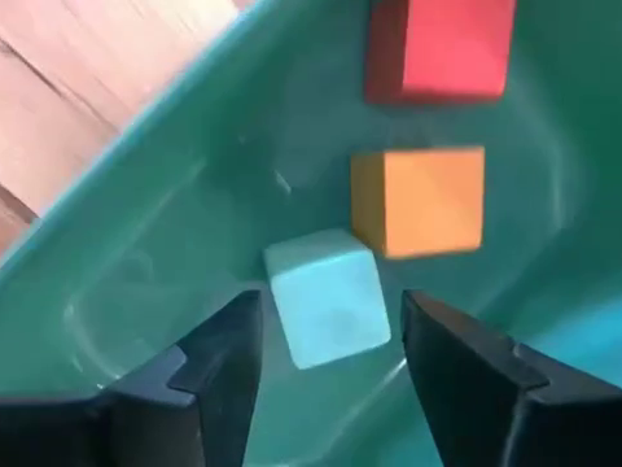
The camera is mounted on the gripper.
viewer distance to the orange cube @ (419, 201) - 12.4 centimeters
camera depth of the pale teal cube @ (325, 315) - 12.0 centimeters
the red block @ (438, 49) distance from lens - 11.1 centimeters
the surface at (193, 204) or the surface at (503, 29) in front - the surface at (503, 29)
the surface at (373, 199) vs the surface at (463, 265) nearer camera - the surface at (373, 199)
distance from camera to the surface at (127, 359) - 14.5 centimeters
